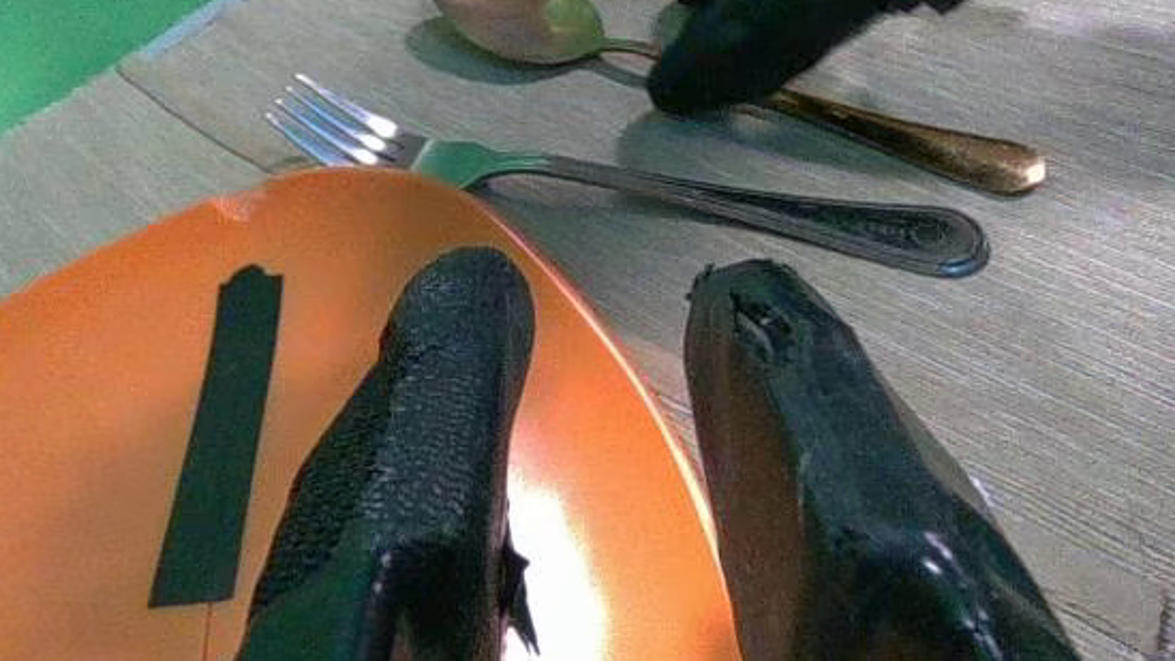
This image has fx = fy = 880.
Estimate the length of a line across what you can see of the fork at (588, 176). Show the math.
Physical size ≈ 21.1 cm
Edge pixels: (269, 110), (986, 259)
Apparent size = √((986 - 269)² + (259 - 110)²) = 732 px
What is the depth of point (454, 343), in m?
0.08
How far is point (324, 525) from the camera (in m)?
0.06
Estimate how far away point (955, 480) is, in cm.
6.4
